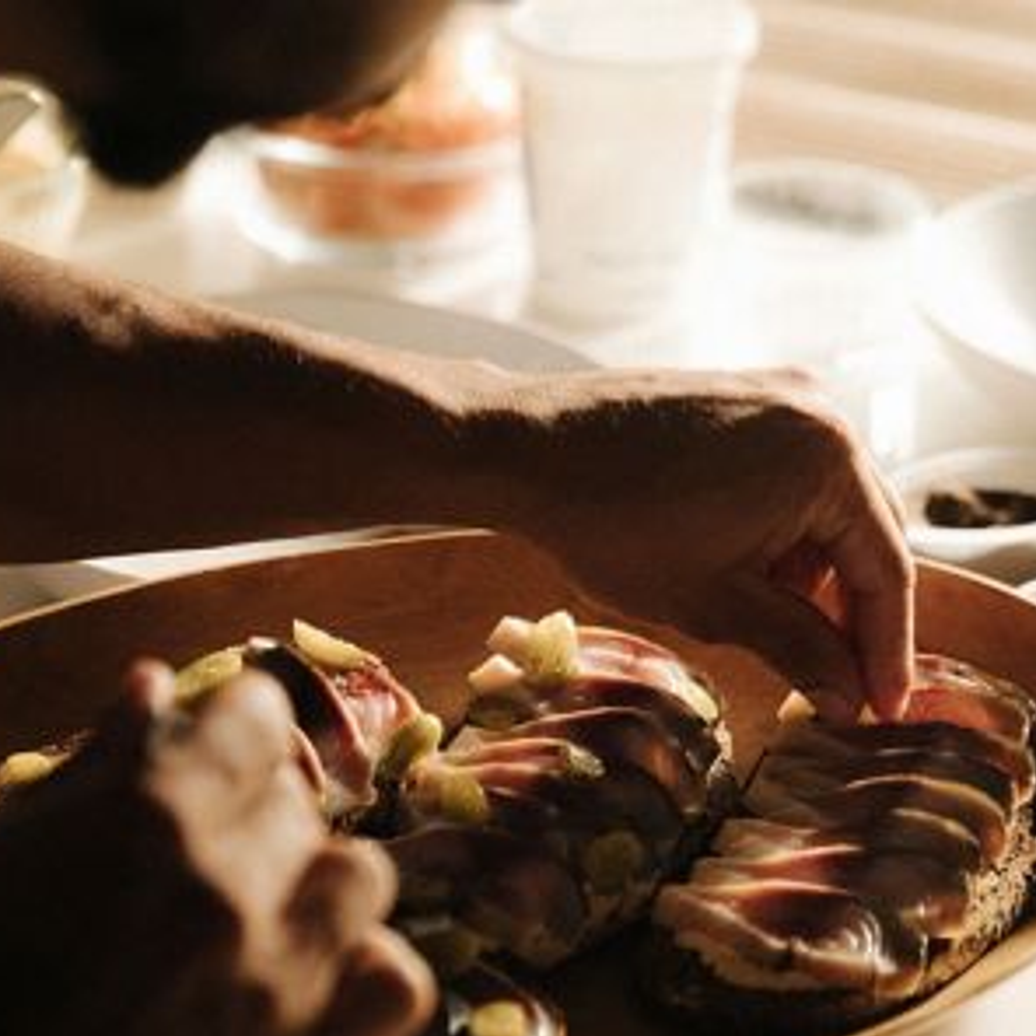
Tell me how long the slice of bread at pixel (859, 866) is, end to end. 0.5 ft
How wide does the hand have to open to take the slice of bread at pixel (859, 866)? 0.3 ft
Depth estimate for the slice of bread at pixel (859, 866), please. 4.0 ft
